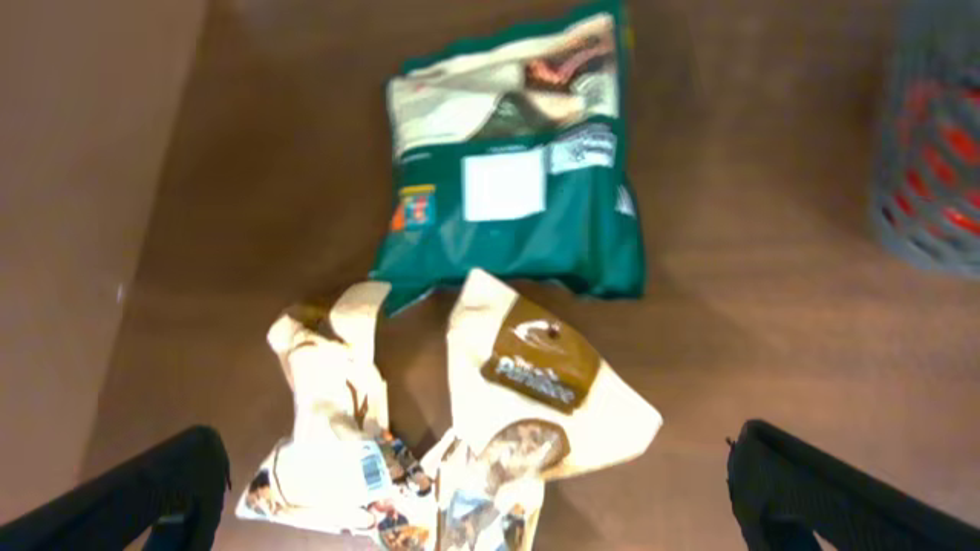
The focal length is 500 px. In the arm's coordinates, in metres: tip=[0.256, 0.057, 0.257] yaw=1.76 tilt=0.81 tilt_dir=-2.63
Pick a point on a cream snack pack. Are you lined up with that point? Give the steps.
Cream snack pack: pixel (527, 401)
Spot straight below the gripper: (606, 439)
Error right in the picture ≈ -0.045 m
Error up in the picture ≈ 0.022 m
Picture right, in the arm's axes = (cos(yaw), sin(yaw)) = (cos(1.76), sin(1.76)) = (-0.188, 0.982)
Picture up, in the arm's axes = (-sin(yaw), cos(yaw)) = (-0.982, -0.188)
Move = error right × picture right + error up × picture up = -0.045 × (-0.188, 0.982) + 0.022 × (-0.982, -0.188) = (-0.013, -0.048) m
Goal = tip + move = (0.256, 0.057) + (-0.013, -0.048) = (0.243, 0.009) m
Distance to move = √((-0.013)² + (-0.048)²) = 0.050 m
Lined up (within 0.02 m)? 0.050 ≥ 0.02, so no
